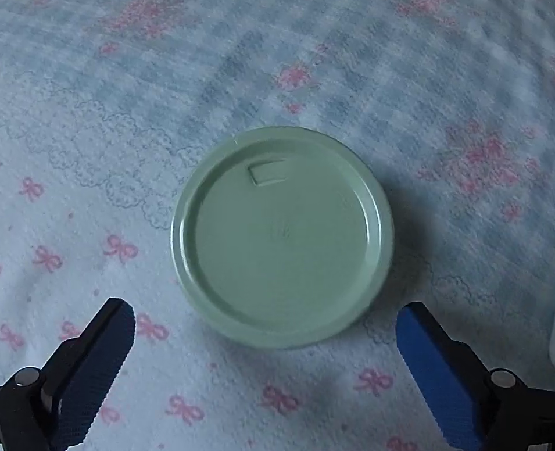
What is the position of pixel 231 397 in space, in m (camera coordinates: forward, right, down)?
(0.134, -0.018, 0.071)

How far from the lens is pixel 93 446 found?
0.128m

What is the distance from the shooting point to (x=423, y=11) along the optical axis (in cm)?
15.8

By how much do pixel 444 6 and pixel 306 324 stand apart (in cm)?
18.4

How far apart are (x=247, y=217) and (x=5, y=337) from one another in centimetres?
14.3

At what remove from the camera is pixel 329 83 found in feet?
0.499

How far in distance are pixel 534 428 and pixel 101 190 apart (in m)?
0.175

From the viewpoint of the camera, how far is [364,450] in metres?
0.129

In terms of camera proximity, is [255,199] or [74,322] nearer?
[255,199]

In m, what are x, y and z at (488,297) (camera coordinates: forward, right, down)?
(0.136, 0.093, 0.033)

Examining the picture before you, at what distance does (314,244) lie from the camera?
0.348 feet

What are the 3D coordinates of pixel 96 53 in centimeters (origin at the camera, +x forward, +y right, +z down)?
(16.0, -9.8, -9.3)

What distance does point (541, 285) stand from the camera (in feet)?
0.445

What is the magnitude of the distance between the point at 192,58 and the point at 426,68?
11.5cm

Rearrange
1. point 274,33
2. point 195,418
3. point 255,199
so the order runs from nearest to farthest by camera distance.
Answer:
point 255,199 < point 195,418 < point 274,33

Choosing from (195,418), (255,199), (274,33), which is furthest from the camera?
(274,33)

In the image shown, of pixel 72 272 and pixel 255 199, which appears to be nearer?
pixel 255 199

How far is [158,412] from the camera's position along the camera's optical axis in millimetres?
133

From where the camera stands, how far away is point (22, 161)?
15.1 cm

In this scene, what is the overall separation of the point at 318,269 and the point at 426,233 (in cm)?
6.3

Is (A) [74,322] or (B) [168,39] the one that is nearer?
(A) [74,322]

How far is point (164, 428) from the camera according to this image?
0.431 ft
